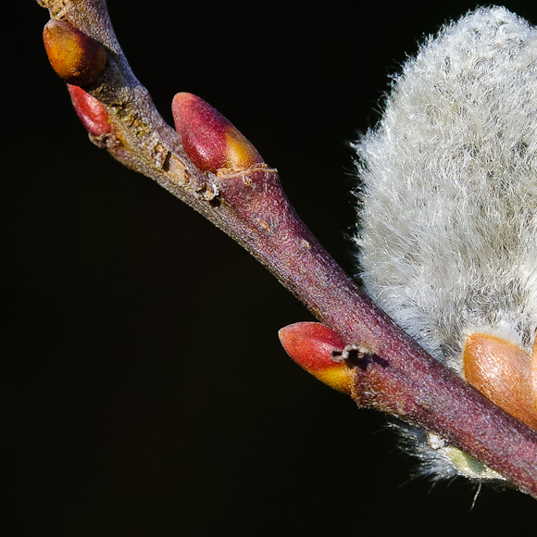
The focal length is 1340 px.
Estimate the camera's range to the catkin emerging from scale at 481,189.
Around 6.5 cm.

